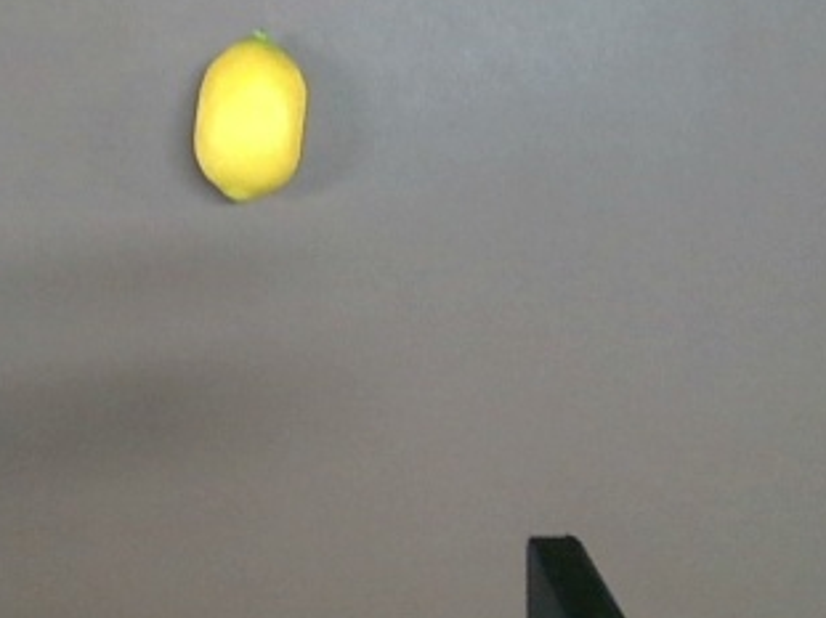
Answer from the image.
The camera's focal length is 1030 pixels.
Question: Does the width of the lemon fall short of 2 centimeters?
[1] Yes
[2] No
Answer: [2]

Question: which way should the lemon move sideways to be horizontally centered in the image? select one please.
[1] left
[2] right
Answer: [2]

